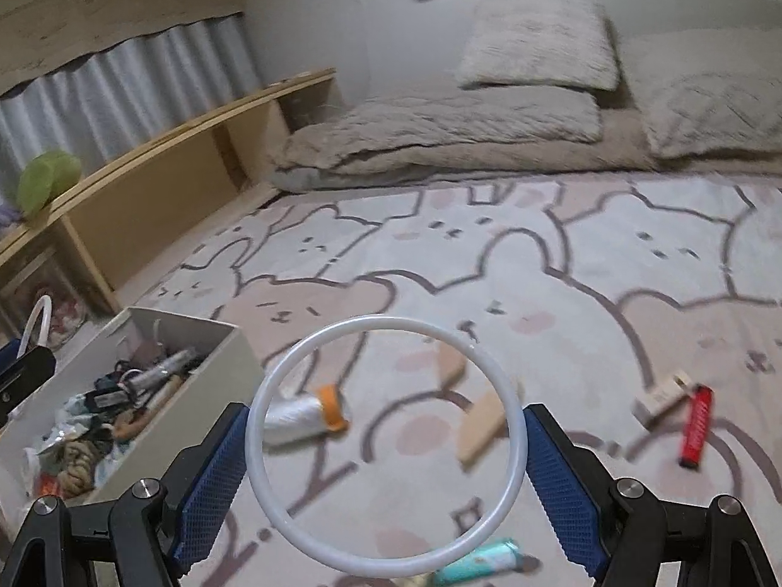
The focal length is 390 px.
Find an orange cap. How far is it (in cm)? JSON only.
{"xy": [337, 421], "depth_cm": 34.2}
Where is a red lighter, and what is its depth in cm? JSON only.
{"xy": [697, 427], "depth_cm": 21.7}
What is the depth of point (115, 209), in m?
0.85
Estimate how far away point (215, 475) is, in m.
0.08
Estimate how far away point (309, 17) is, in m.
1.09
